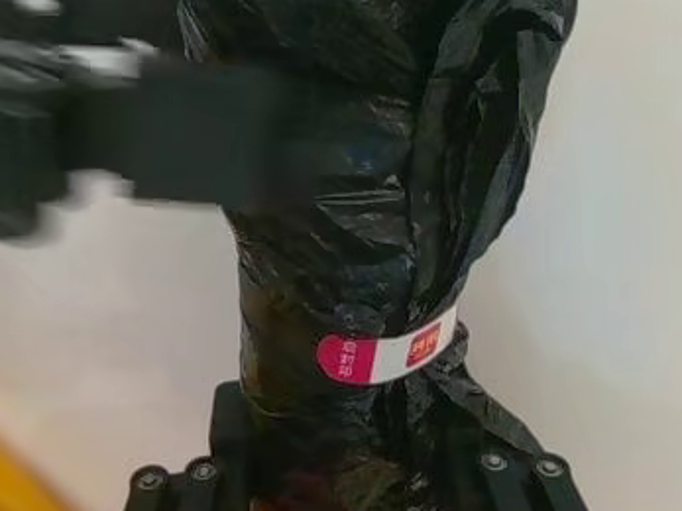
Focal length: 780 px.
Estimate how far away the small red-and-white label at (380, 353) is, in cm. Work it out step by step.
Real size ≈ 2.6 cm
Edge pixels: (320, 367), (450, 337)
Apparent size = √((450 - 320)² + (367 - 337)²) = 133 px
Distance from the camera = focal length × real size / apparent size = 780 × 2.6 / 133 = 15.2 cm
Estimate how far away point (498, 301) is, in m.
0.207
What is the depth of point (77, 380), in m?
0.302
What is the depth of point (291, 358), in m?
0.142
